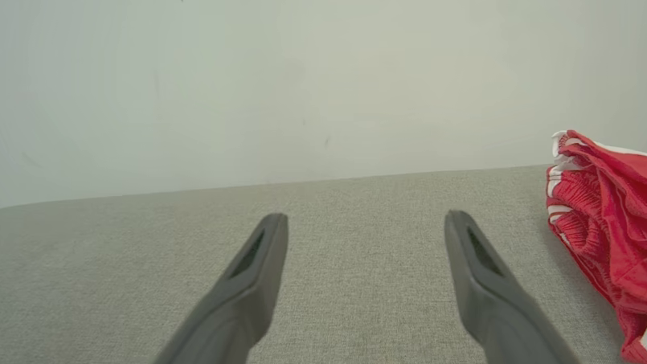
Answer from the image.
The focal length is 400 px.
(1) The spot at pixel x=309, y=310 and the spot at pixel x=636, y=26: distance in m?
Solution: 0.632 m
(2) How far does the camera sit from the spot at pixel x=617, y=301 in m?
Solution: 0.198 m
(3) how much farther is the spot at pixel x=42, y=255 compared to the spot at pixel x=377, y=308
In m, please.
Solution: 0.159 m
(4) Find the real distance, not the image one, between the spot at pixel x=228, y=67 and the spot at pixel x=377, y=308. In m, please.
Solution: 0.534 m
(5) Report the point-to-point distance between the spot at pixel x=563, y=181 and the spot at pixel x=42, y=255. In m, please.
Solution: 0.487 m
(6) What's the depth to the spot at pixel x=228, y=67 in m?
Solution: 0.684 m
